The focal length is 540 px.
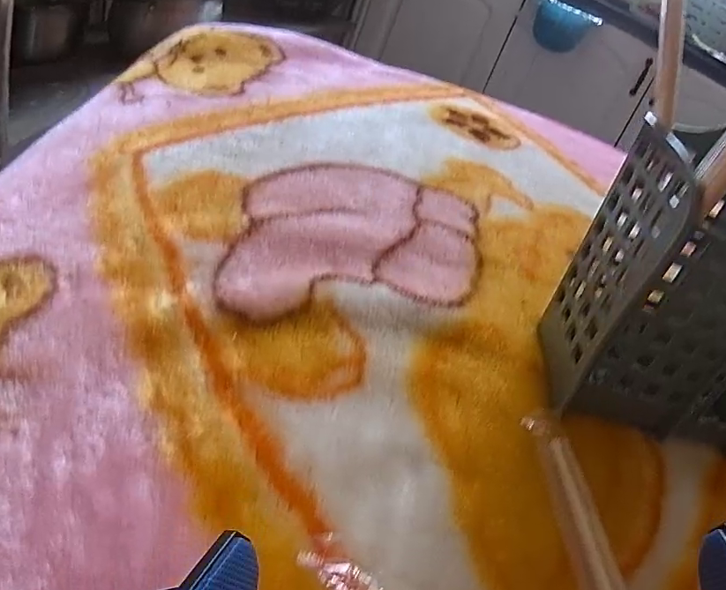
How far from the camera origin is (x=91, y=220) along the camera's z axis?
0.253 metres

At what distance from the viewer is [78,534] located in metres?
0.139

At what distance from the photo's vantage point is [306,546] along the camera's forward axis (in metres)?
0.155

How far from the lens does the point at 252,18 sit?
45.79 inches

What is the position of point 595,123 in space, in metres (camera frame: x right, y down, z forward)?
(0.631, -0.515, 1.405)

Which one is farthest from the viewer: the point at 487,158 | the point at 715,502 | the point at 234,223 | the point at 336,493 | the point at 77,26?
the point at 77,26

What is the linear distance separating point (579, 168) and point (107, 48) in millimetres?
841

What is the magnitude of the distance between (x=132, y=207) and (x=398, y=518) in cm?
20.6

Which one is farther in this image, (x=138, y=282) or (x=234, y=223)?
(x=234, y=223)

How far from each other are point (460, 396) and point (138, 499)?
133 millimetres

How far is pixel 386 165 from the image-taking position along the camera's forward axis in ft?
1.212

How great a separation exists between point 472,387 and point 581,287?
0.229 feet

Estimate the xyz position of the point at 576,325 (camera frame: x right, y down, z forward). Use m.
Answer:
(0.095, 0.012, 0.230)

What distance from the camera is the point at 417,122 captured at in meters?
0.456

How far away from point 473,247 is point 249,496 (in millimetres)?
202

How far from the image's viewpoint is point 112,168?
0.295 m

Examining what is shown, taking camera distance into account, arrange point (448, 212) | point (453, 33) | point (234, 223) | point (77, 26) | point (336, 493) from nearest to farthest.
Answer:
point (336, 493)
point (234, 223)
point (448, 212)
point (77, 26)
point (453, 33)

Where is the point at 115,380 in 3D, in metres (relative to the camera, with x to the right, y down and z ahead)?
(-0.093, 0.027, 0.186)

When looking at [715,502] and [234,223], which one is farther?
[234,223]

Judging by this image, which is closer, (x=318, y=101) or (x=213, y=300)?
(x=213, y=300)

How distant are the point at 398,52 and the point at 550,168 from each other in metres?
1.199

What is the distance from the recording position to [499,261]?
31.0 centimetres

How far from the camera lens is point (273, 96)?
429 mm
